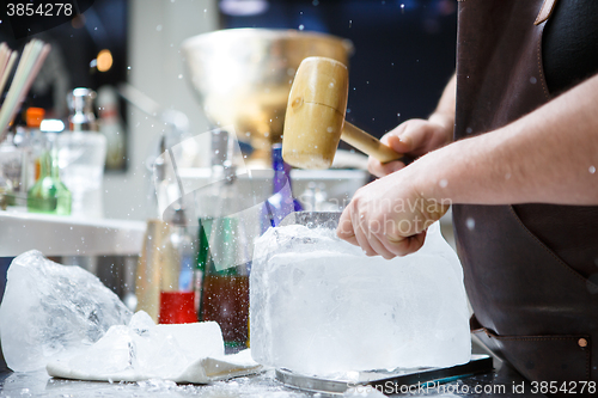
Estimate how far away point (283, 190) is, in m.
0.91
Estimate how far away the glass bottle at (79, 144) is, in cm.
149.4
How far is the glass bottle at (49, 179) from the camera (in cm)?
121.6
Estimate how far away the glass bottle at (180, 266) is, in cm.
98.0
